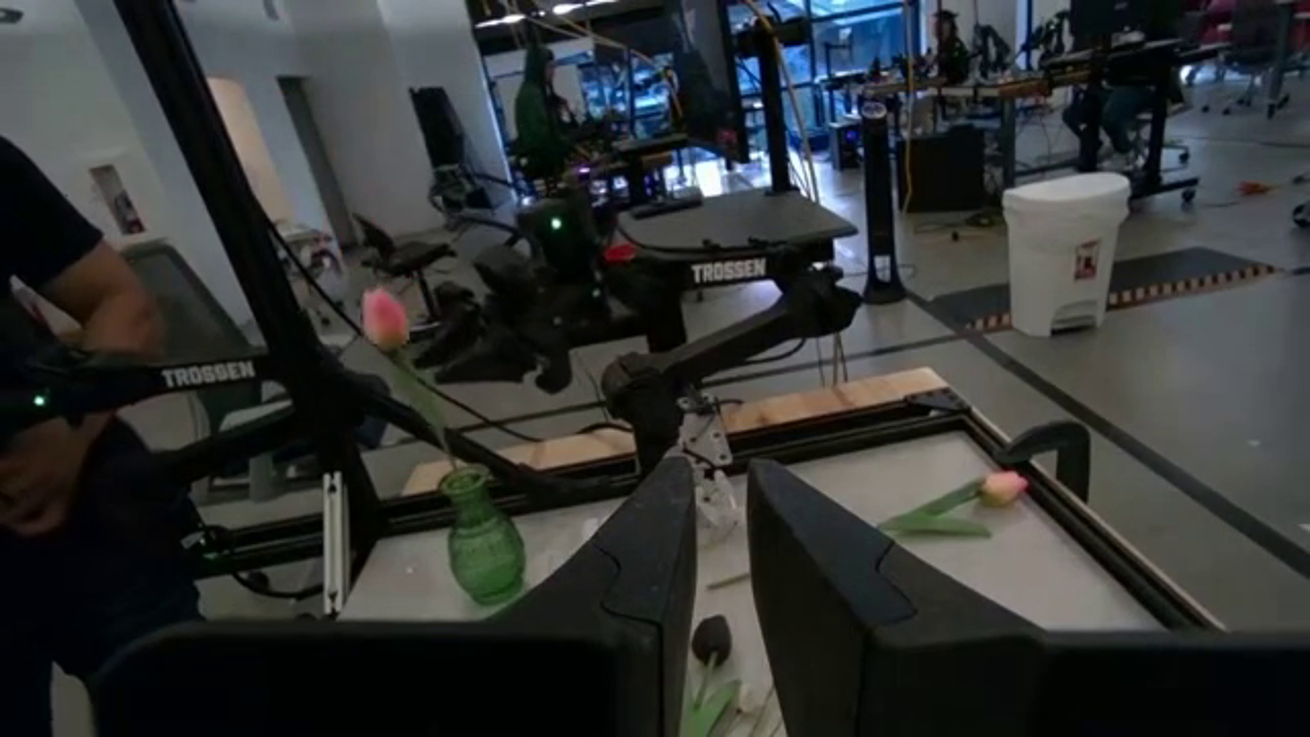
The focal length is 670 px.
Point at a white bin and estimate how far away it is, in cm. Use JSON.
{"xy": [1067, 250], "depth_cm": 271.0}
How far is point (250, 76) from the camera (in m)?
4.76
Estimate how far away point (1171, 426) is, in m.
2.16
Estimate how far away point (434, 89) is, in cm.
524.6
